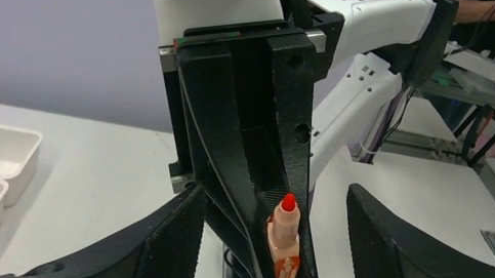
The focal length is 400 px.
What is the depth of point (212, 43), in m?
0.173
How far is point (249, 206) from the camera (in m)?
0.177
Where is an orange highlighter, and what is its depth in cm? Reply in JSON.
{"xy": [283, 223], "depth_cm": 15.8}
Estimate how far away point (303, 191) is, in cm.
18.6
